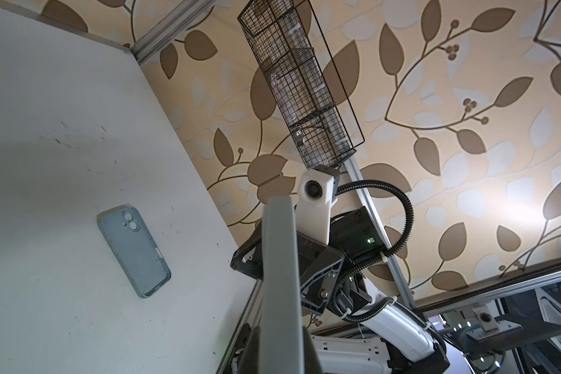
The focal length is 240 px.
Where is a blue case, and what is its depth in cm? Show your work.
Pixel: (122, 225)
Edges: (112, 208), (158, 288)
Apparent size = √((158 - 112)² + (288 - 208)²) = 92 px
Real size ≈ 15.6 cm
Depth = focal length × real size / apparent size = 240 × 15.6 / 92 = 40.7 cm
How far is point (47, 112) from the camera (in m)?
0.388
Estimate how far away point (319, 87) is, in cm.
60.4
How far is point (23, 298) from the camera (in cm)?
28.1
